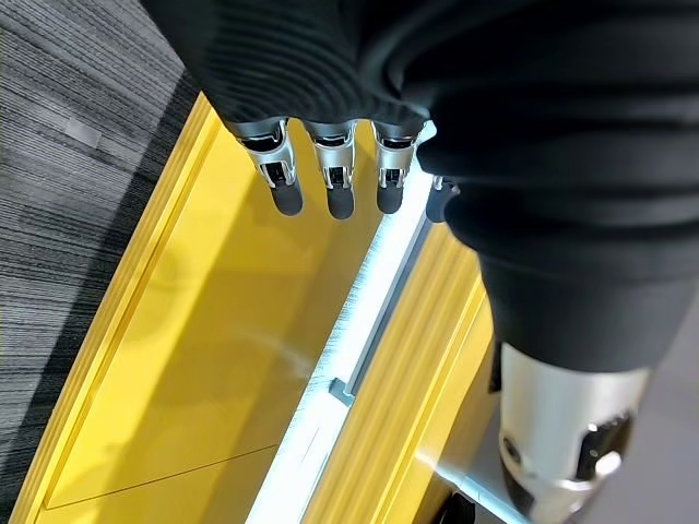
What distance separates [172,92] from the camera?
0.469 metres

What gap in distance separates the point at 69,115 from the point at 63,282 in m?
0.204

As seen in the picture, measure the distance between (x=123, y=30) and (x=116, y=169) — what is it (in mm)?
165

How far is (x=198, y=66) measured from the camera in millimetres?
79

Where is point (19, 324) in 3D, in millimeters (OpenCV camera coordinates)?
(-415, 53, 418)

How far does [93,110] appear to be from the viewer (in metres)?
0.412

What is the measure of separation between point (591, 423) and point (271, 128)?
0.116 metres

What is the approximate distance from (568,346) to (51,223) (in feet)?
1.791

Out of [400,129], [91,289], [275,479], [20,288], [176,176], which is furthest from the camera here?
[275,479]

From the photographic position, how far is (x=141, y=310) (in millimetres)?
371

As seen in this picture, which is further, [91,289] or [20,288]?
[91,289]

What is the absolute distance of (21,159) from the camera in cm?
37.6

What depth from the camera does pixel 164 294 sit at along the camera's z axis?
1.263 feet

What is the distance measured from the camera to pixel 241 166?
0.405 meters

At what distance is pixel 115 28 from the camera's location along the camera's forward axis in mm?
403

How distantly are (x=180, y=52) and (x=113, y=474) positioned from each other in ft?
1.638

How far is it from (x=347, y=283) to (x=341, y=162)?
0.523m

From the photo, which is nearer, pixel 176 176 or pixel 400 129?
pixel 400 129

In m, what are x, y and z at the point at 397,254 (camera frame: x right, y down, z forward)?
(0.095, -0.064, 0.810)

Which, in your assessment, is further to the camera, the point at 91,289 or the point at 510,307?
the point at 91,289

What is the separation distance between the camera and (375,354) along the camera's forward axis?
0.648 ft

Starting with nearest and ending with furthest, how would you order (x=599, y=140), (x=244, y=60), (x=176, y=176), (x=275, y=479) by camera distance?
(x=599, y=140) < (x=244, y=60) < (x=176, y=176) < (x=275, y=479)

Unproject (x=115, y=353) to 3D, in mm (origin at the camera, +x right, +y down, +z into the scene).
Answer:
(-256, 76, 364)
